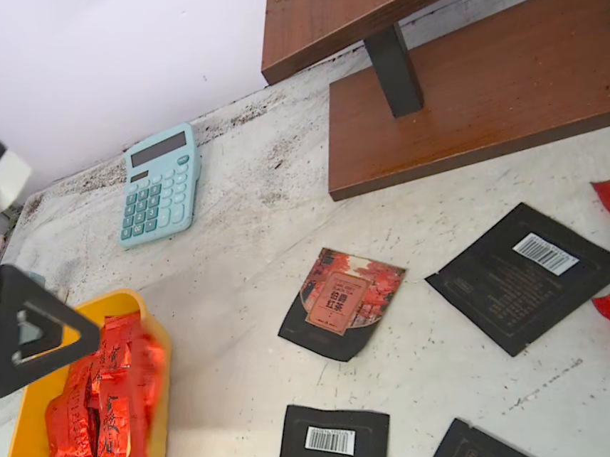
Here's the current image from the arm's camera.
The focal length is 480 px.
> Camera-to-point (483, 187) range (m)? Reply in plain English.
That's 0.450 meters.
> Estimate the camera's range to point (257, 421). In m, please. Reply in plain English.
0.401 meters, roughly.
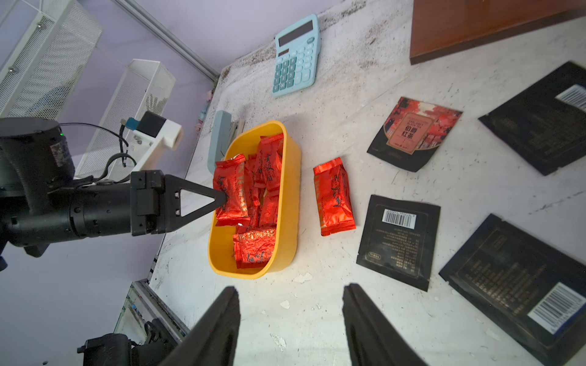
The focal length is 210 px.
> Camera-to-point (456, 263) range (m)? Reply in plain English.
That's 0.211 meters.
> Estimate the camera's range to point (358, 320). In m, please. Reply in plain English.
0.072 meters, roughly.
